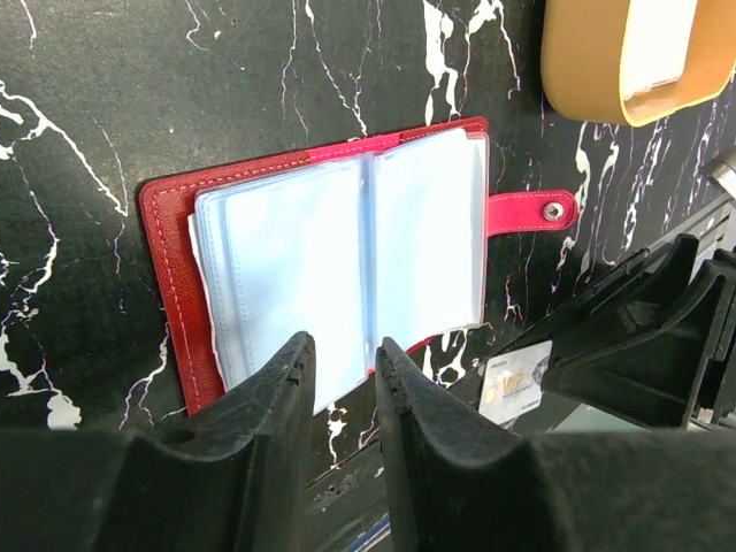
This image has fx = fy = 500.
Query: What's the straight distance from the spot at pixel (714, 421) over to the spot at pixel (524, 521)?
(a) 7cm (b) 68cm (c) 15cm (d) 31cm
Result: (d) 31cm
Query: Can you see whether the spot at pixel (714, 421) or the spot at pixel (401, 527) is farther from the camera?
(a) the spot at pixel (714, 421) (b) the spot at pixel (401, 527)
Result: (a) the spot at pixel (714, 421)
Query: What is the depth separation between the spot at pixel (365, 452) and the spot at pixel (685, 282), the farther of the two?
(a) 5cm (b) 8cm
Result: (b) 8cm
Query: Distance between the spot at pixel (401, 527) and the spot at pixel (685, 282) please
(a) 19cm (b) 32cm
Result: (b) 32cm
